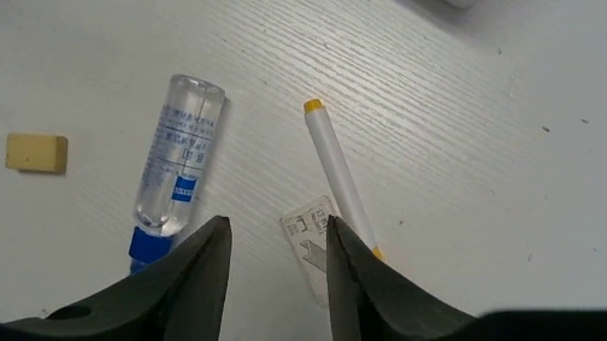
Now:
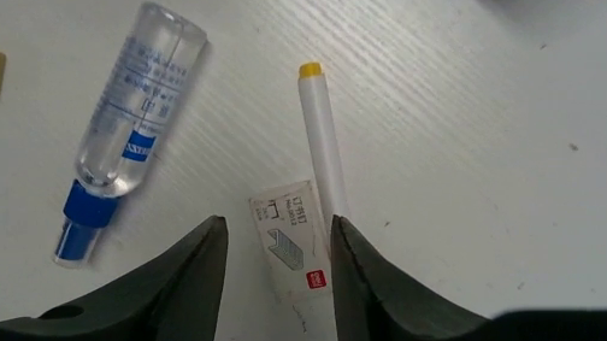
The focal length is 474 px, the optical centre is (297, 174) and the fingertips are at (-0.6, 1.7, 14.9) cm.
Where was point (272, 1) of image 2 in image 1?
[273, 58]
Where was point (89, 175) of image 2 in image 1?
[147, 219]
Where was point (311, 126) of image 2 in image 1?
[321, 151]
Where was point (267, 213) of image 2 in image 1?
[297, 228]
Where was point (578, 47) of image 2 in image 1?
[529, 47]
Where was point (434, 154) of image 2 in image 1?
[430, 157]
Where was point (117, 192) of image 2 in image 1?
[170, 231]
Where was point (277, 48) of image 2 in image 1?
[283, 94]
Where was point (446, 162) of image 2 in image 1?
[441, 161]
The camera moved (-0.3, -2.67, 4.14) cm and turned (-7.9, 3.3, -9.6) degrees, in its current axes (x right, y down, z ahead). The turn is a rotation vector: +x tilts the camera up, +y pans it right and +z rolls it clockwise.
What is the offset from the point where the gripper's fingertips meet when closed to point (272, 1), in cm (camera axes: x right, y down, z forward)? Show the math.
Same point in image 1: (273, 58)
Lens distortion: small
Corrected for the turn = (273, 58) rotated by (7.9, -3.3, 9.6) degrees = (270, -19)
Parallax in y = -19 - 1 = -20 px
Pixels from centre = -19 - 174 = -193 px
Depth = (focal length * move down - pixels from centre * move ahead) / parallax = (474 * (-2.67) - (-193) * 4.14) / (-20) = (-1265.58 - (-799.02)) / (-20) = -466.56 / (-20) = 23.3 cm
Right of the camera = (x - centre x) * depth / focal length = (272 - 297) * 23.3 / 474 = -1.2 cm
Down from the camera = (y - centre y) * depth / focal length = (1 - 174) * 23.3 / 474 = -8.5 cm
Offset = (right, down, depth) - fingertips = (-1.2, -8.5, 23.3) - (-0.6, 1.7, 14.9) = (-0.6, -10.2, 8.4) cm
Would closing now pinch that exact spot? no
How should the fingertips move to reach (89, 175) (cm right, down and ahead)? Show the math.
Same point in image 1: (147, 219)
Lens distortion: small
Corrected for the turn = (147, 219) rotated by (7.9, -3.3, 9.6) degrees = (116, 126)
Parallax in y = 126 - 175 = -49 px
Pixels from centre = 126 - 174 = -48 px
Depth = (focal length * move down - pixels from centre * move ahead) / parallax = (474 * (-2.67) - (-48) * 4.14) / (-49) = (-1265.58 - (-198.72)) / (-49) = -1066.86 / (-49) = 21.8 cm
Right of the camera = (x - centre x) * depth / focal length = (89 - 297) * 21.8 / 474 = -9.6 cm
Down from the camera = (y - centre y) * depth / focal length = (175 - 174) * 21.8 / 474 = 0.0 cm
Offset = (right, down, depth) - fingertips = (-9.6, 0.0, 21.8) - (-0.6, 1.7, 14.9) = (-9.0, -1.7, 6.9) cm
Would closing now pinch that exact spot? no
